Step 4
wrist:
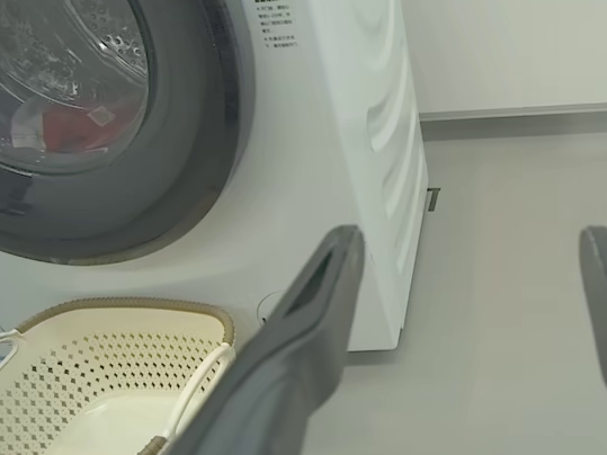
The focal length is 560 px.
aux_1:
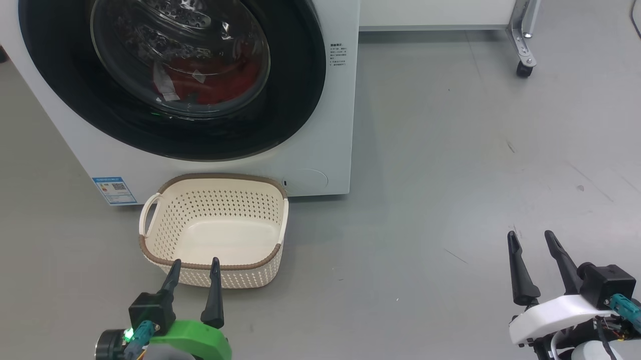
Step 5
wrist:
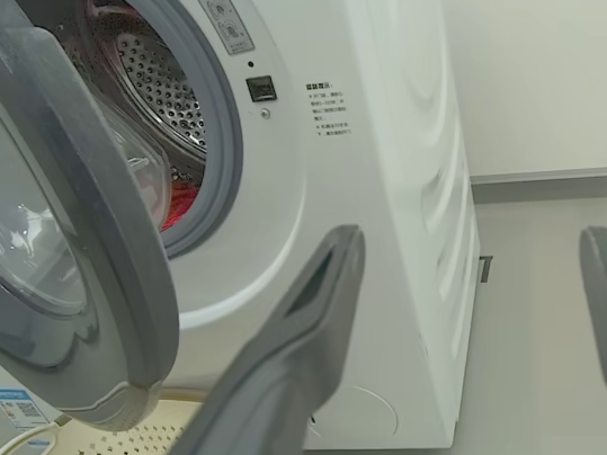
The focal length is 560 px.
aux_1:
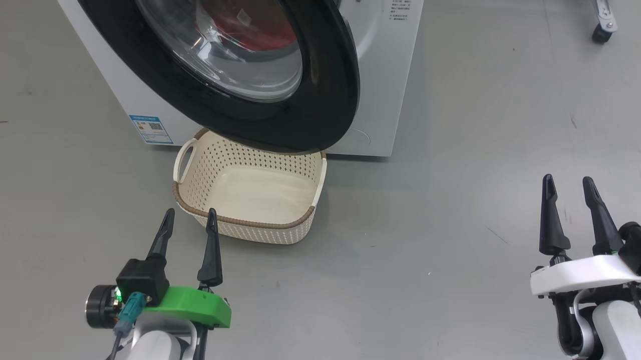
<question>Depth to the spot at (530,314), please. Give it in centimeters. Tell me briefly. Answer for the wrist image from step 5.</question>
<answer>The spot at (530,314) lies at roughly 77.7cm from the camera.</answer>
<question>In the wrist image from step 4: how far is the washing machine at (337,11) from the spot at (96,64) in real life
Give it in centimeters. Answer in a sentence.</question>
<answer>Going straight from the spot at (96,64) to the washing machine at (337,11) covers 23.3cm.</answer>
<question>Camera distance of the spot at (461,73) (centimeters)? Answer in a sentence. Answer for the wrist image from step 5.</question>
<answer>By my estimate, the spot at (461,73) is 91.9cm from the camera.</answer>
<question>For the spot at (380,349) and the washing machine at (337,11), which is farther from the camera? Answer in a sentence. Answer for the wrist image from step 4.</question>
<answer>Of the spot at (380,349) and the washing machine at (337,11), the one farther from the camera is the spot at (380,349).</answer>
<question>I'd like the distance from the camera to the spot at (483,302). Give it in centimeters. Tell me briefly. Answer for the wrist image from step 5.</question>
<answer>The depth of the spot at (483,302) is 84.2cm.</answer>
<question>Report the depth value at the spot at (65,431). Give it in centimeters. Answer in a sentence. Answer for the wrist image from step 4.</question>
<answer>The z-distance from the camera to the spot at (65,431) is 74.4cm.</answer>
